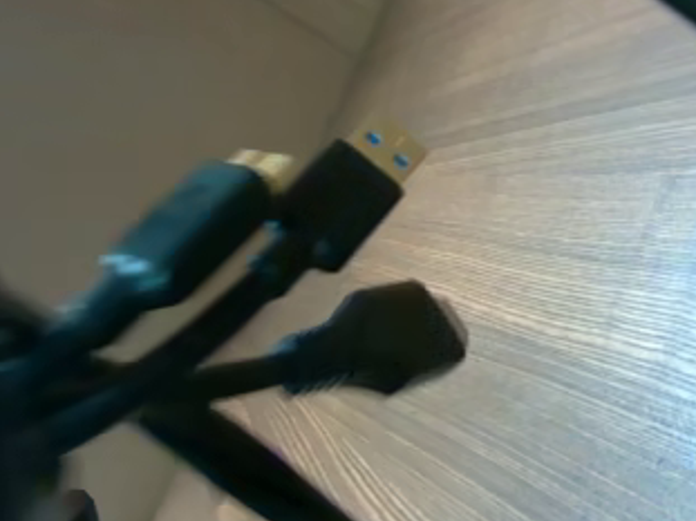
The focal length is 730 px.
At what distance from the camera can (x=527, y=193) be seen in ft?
1.501

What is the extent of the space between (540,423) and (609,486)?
60 millimetres

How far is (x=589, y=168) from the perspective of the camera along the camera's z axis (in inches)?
16.14

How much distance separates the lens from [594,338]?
0.351 meters

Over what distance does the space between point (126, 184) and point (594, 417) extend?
666 mm

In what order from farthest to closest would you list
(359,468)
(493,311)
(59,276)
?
1. (59,276)
2. (359,468)
3. (493,311)

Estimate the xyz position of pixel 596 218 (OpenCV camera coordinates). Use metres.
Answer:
(0.137, -0.023, 0.388)

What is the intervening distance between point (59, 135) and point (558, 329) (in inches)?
25.72

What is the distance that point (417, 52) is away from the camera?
751 mm

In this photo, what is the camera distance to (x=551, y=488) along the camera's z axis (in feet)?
1.103

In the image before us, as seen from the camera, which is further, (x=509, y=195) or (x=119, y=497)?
(x=119, y=497)

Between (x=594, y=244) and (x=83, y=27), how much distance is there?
2.187 feet

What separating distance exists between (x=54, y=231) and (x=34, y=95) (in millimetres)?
150

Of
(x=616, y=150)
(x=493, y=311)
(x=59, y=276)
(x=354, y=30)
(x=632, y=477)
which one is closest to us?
(x=632, y=477)

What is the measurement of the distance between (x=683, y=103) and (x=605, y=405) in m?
0.163

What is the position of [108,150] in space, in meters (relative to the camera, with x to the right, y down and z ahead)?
(-0.269, -0.124, 0.852)

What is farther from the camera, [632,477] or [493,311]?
[493,311]

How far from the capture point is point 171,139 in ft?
2.854

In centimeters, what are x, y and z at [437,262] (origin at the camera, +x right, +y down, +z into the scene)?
(6.7, 0.2, 52.7)

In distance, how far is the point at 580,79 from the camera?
1.500 ft

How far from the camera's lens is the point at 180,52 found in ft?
2.830

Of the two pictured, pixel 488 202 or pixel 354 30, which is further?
pixel 354 30

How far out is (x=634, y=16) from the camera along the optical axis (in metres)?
0.432
